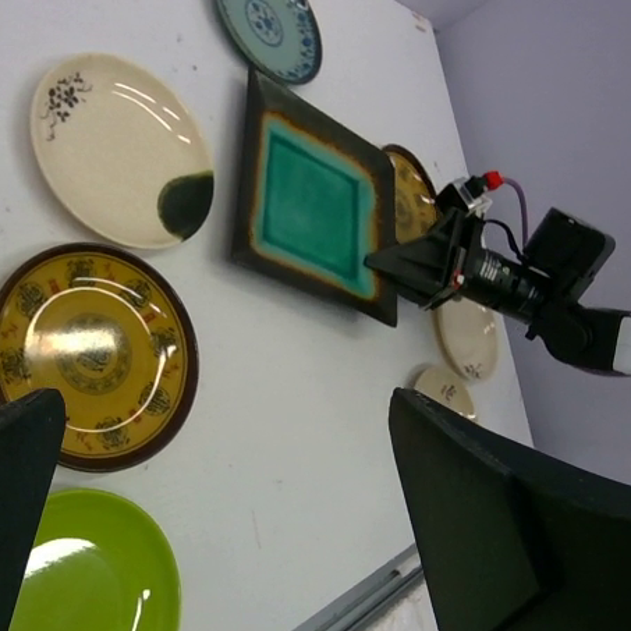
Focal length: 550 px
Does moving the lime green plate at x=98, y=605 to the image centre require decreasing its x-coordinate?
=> no
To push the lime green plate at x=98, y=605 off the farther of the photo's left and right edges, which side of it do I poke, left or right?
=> left
